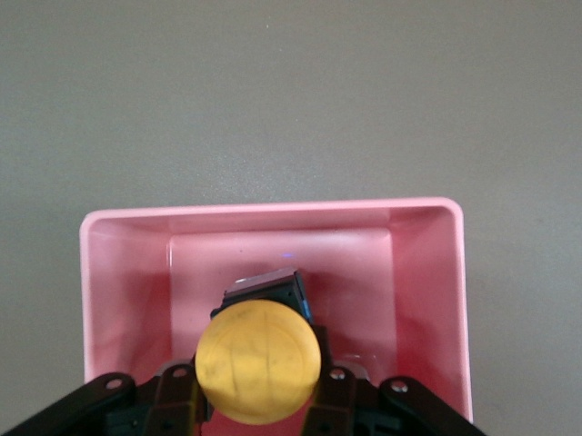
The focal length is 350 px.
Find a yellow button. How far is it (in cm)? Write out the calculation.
Pixel: (257, 353)
Endpoints: (195, 361), (320, 361)
Size in the image = 320 - 195 = 125 px
True size ~ 4.1 cm
Distance from the camera = focal length * true size / size in the image = 350 * 4.1 / 125 = 11.5 cm
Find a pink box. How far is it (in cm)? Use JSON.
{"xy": [380, 262], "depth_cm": 19.9}
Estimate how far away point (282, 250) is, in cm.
19.9
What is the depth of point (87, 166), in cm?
20.4
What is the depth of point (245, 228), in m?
0.18
